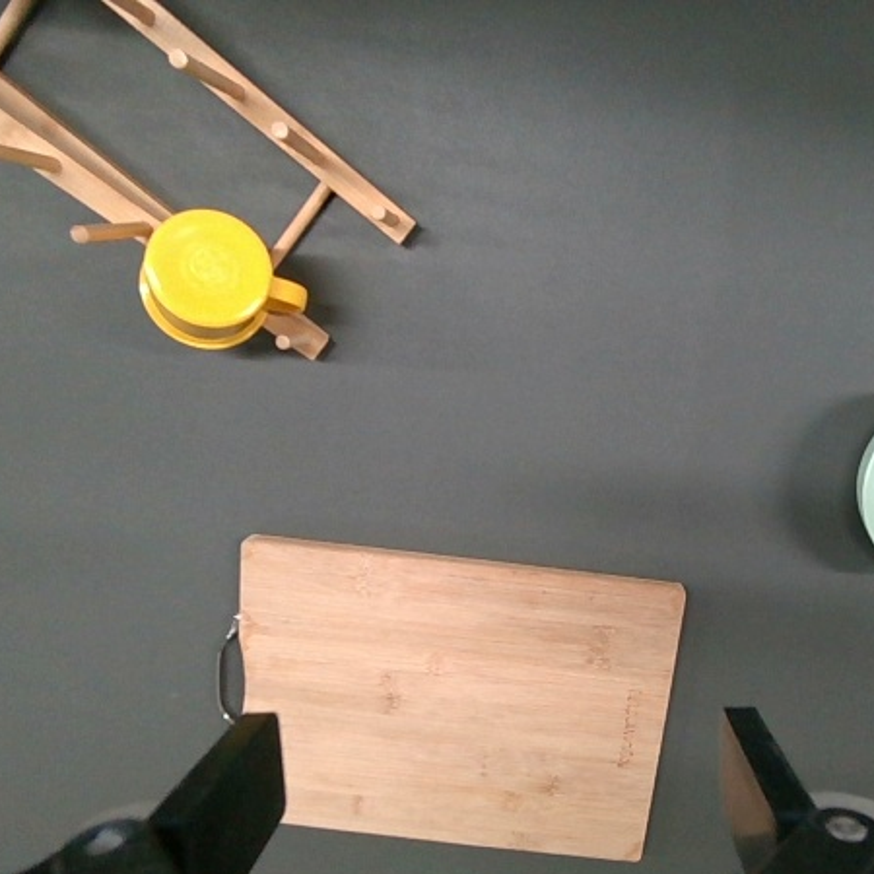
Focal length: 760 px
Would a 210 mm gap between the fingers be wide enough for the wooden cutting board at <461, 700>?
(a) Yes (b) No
b
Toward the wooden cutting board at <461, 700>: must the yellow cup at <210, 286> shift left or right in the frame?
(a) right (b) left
a
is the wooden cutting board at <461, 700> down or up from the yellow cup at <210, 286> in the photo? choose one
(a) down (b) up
a
